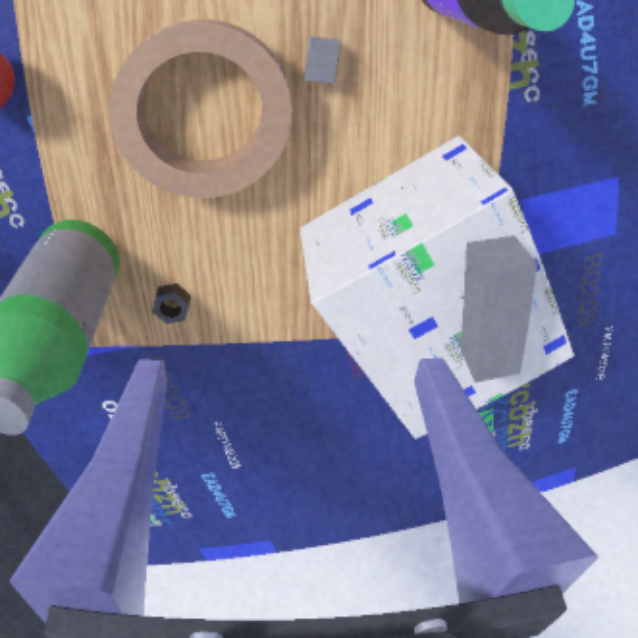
1. Tell me if the point at x=390, y=195 is beyond 70 centimetres from the camera. (yes/no)
no
2. Tell me if the block located at x=496, y=307 is beyond 64 centimetres from the camera. (yes/no)
no
3. Tell me if the nut located at x=176, y=295 is beyond 23 centimetres from the camera. (yes/no)
yes
4. Tell me if the point at x=482, y=56 is beyond 50 centimetres from the camera. (yes/no)
no
5. Tell me if the point at x=211, y=27 is beyond 10 centimetres from the camera. (yes/no)
yes
6. Tell me if the point at x=430, y=511 is beyond 100 centimetres from the camera. (yes/no)
no
7. Compared with the box located at x=417, y=276, is the point at x=191, y=513 farther from the camera? (yes/no)
yes
8. Range to the point at x=500, y=168?
36.7 centimetres
